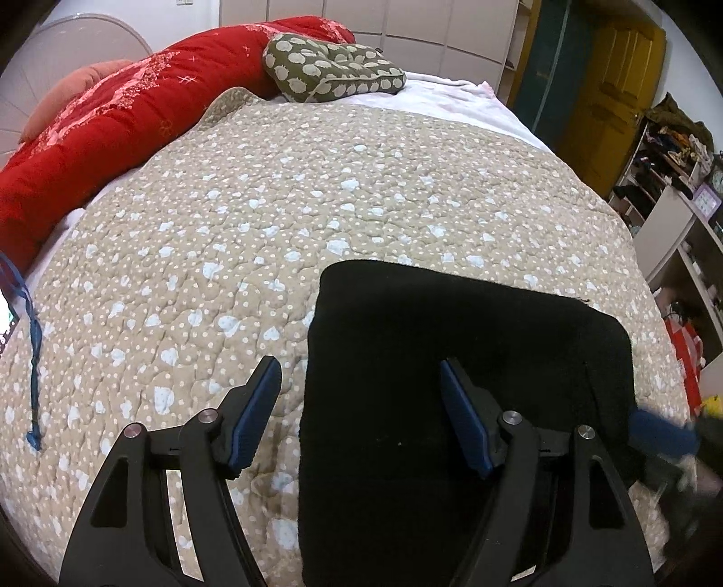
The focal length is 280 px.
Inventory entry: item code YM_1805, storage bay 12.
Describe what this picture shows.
A gripper reaches toward a dark piece of fabric lying on a bed in a room with cluttered shelves and an open door.
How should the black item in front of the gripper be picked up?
Pinch the soft cloth firmly along an edge and lift it slowly so it keeps its folded shape.
depth of the spot at pixel (294,337) relative to the spot at pixel (564,441), how much more
Reply in plain English.
The camera's distance to the spot at pixel (294,337) is greater than its distance to the spot at pixel (564,441) by 9.7 cm.
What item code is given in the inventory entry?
YM_1805
whether the spot at pixel (167,456) is farther from the viewer than the spot at pixel (536,339)
(yes/no)
No
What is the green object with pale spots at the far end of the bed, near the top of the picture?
It is a pillow.
